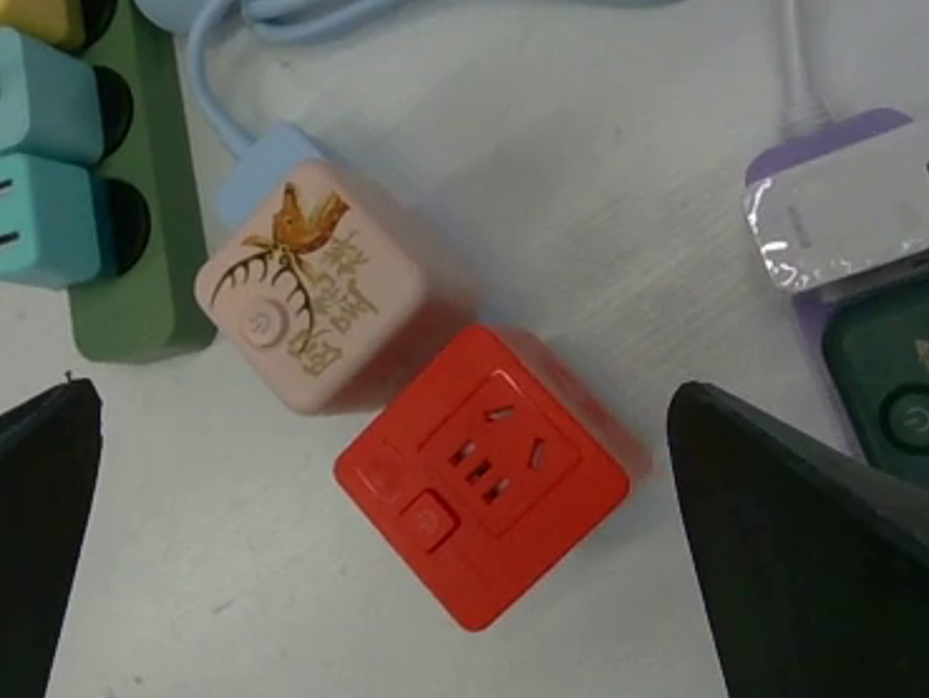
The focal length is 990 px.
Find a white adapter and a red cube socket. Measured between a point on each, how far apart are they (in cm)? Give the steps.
White adapter: at (877, 200), depth ≈ 22.5 cm
Red cube socket: at (487, 477), depth ≈ 25.2 cm
Gap across the image ≈ 11.0 cm
Depth gap = 25.2 − 22.5 = 2.7 cm
Distance = √(gap across the image² + depth gap²) = √(11.0² + 2.7²) = 11.3 cm
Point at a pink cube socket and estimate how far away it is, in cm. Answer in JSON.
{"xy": [310, 288], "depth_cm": 27.3}
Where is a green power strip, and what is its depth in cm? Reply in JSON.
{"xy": [142, 301], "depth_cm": 35.8}
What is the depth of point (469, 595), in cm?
25.2
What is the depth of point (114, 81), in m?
0.37
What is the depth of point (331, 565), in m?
0.36
